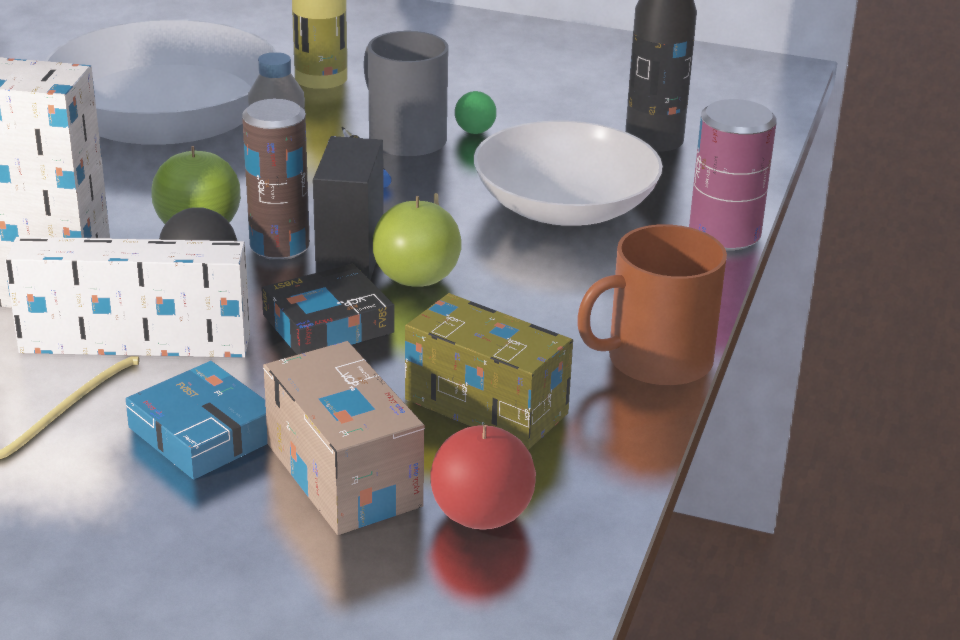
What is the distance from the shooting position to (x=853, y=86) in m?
3.465

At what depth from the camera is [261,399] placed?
121.2 centimetres

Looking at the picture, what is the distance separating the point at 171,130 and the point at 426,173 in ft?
0.838

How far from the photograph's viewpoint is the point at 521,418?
1202mm

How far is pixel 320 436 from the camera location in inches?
43.51

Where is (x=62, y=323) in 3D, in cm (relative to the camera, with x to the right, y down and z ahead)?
(-32.8, 0.3, 129.0)

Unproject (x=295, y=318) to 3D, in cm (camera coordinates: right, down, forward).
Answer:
(-14.7, -0.1, 130.7)

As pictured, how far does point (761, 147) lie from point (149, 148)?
1.980 feet

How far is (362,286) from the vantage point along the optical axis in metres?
1.352

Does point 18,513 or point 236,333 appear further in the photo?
point 236,333

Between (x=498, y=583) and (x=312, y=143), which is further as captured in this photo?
(x=312, y=143)

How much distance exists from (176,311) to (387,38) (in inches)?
18.11

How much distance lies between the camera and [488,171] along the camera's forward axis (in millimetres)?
1539

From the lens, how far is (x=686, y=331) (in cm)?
126.6

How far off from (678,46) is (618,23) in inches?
13.20

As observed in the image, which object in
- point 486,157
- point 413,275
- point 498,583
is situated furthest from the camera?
point 486,157

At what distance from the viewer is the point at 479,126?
5.394 ft
